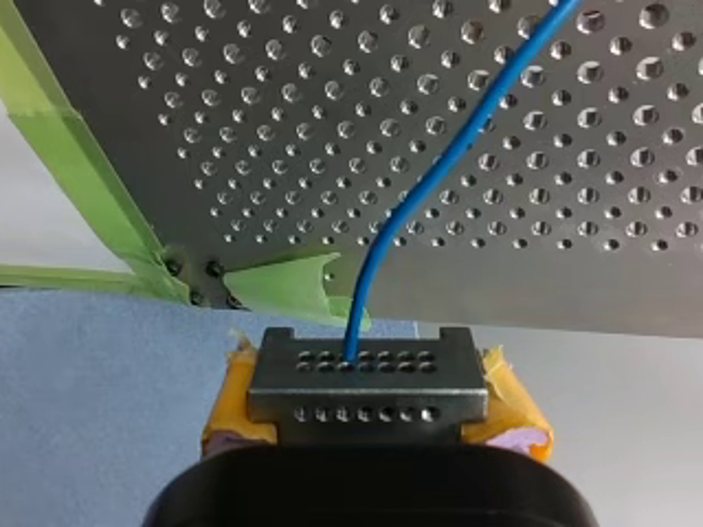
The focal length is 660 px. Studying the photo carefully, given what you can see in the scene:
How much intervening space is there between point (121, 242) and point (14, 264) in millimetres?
121

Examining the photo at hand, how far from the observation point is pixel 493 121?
0.894 ft

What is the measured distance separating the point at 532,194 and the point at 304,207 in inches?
4.51

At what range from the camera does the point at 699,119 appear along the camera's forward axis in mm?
250

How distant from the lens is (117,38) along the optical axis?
0.291 metres

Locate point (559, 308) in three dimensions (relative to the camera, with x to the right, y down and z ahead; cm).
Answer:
(10.9, 2.4, 34.8)

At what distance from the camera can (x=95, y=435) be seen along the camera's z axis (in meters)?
0.582

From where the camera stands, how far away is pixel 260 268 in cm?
38.8

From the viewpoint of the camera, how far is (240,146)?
320 mm

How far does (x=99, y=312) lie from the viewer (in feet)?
1.640

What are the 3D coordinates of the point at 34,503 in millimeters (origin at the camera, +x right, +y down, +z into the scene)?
(-310, 235, 644)

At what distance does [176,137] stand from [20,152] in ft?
0.343

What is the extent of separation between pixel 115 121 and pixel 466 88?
17.5 centimetres

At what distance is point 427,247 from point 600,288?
3.47 inches

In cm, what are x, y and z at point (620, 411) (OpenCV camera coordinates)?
(19.3, 10.6, 47.3)

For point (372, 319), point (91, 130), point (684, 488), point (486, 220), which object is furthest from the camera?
point (684, 488)

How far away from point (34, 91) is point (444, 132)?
20.2cm

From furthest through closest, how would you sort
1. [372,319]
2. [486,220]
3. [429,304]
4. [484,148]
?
1. [372,319]
2. [429,304]
3. [486,220]
4. [484,148]

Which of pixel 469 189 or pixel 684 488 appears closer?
pixel 469 189

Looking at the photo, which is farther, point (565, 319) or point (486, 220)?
point (565, 319)

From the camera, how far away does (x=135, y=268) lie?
438mm

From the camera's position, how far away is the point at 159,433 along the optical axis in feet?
1.864

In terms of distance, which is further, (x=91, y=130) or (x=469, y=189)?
(x=91, y=130)
